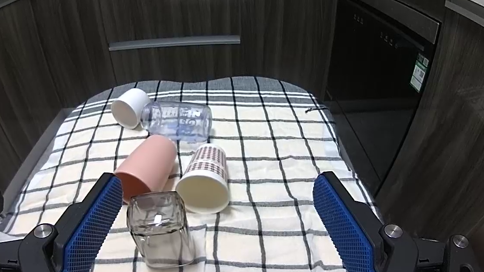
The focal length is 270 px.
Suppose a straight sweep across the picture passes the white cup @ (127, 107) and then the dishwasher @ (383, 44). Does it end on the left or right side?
Right.
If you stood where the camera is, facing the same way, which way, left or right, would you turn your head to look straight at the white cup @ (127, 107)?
Left.
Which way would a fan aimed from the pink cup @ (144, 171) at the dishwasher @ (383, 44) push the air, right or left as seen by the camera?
Right.
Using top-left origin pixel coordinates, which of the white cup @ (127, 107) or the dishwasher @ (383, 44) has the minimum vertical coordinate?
The dishwasher.
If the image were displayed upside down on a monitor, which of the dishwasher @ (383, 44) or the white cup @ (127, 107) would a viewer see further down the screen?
The dishwasher.
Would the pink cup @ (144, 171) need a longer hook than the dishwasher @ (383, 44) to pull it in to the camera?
No.
